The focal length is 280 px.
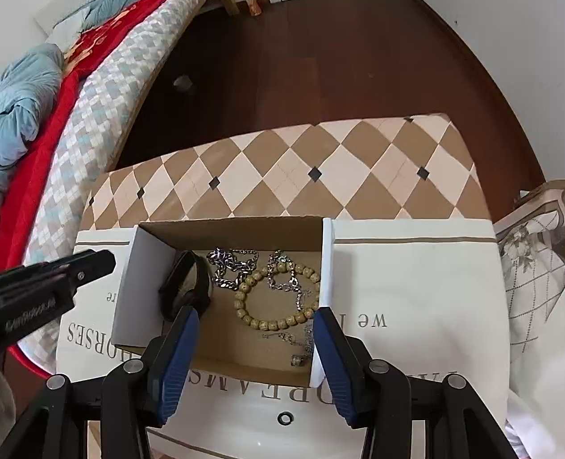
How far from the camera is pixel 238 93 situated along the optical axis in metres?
1.073

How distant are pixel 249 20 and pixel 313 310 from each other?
1.850 meters

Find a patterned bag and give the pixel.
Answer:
(538, 261)

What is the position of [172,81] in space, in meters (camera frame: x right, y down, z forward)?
(-0.576, -0.821, 1.266)

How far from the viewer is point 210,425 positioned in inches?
8.46

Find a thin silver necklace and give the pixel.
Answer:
[308, 336]

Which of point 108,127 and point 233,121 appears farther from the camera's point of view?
point 233,121

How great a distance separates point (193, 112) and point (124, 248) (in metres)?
0.961

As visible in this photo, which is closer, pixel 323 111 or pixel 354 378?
pixel 354 378

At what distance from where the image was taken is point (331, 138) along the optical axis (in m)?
0.311

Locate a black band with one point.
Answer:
(186, 283)

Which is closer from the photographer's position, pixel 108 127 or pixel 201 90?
pixel 108 127

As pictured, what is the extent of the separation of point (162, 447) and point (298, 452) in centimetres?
15.2

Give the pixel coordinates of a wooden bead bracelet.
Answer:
(280, 296)

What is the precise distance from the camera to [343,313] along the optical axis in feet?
0.772

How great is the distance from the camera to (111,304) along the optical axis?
29.3 centimetres

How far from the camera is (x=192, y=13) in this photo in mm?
847

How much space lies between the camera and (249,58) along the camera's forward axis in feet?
3.854

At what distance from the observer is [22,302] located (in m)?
0.079

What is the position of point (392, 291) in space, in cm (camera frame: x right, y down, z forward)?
(10.2, 5.5, 23.2)

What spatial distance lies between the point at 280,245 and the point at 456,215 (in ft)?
0.611

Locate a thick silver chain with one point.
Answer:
[233,270]
